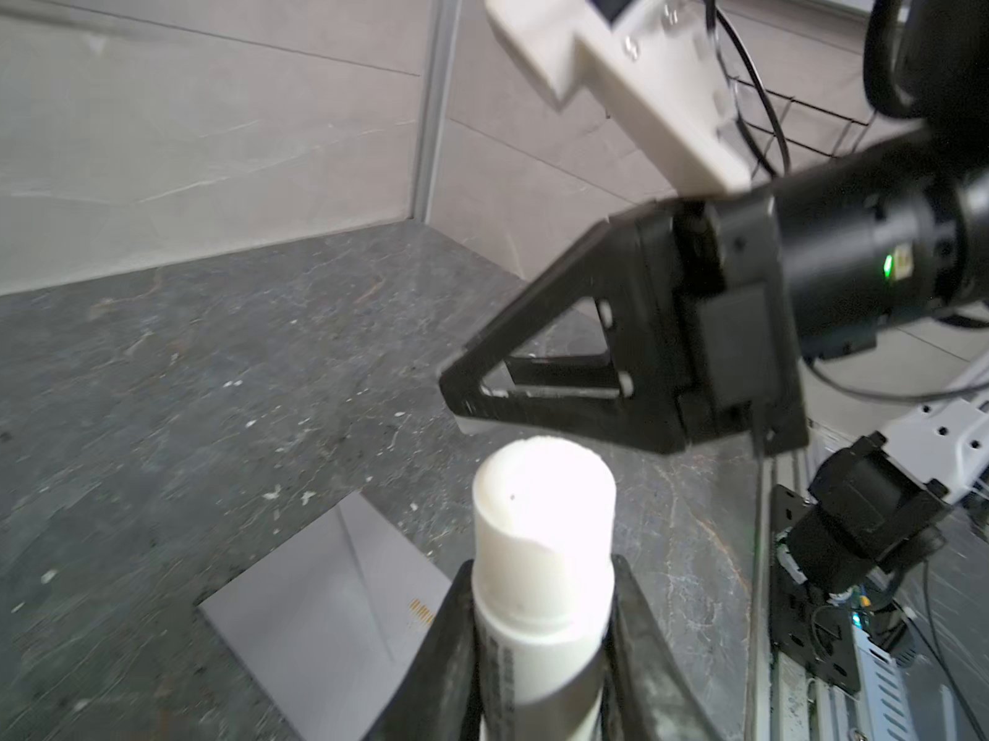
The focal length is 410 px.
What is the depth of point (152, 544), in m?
0.27
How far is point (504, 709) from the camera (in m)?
0.07
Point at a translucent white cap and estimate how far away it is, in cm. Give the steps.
Pixel: (543, 580)
Opposite edges: (476, 534), (611, 535)
Apparent size = sqrt((611 - 476)**2 + (535 - 534)**2) = 135 px
Real size ~ 2.0 cm
Depth = focal length * real size / apparent size = 410 * 2.0 / 135 = 6.1 cm
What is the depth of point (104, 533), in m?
0.26
